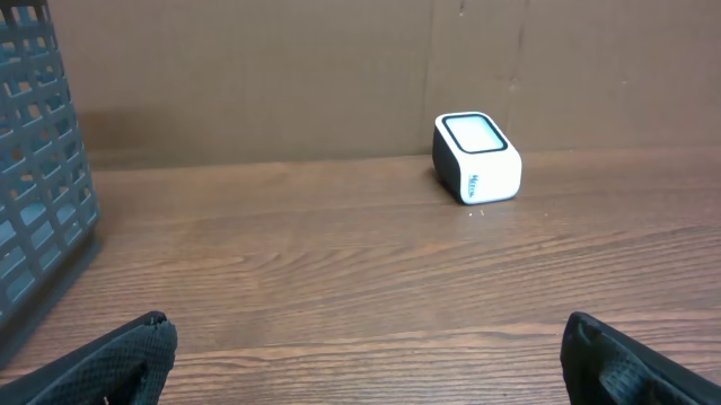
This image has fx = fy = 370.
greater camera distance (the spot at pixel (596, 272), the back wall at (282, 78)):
back wall at (282, 78)
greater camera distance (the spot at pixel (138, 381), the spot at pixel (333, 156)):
spot at pixel (333, 156)
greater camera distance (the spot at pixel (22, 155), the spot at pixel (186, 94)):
spot at pixel (186, 94)
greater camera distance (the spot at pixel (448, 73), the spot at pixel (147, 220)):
spot at pixel (448, 73)
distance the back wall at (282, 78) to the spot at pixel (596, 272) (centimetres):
49
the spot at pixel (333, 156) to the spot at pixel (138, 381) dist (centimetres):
57
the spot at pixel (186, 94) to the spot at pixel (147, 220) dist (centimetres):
22
